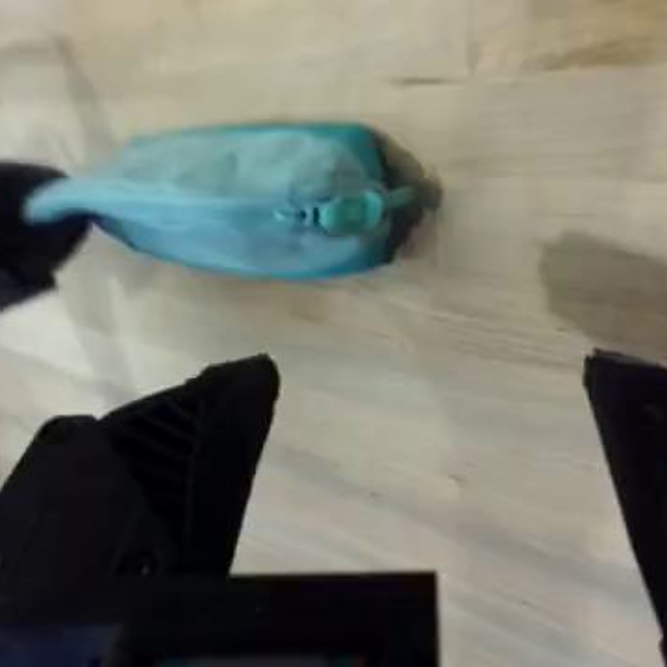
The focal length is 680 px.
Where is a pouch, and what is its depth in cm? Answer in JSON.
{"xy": [243, 201], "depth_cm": 31.1}
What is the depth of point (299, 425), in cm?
44.2
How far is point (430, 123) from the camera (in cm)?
33.0
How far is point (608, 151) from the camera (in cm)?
28.4
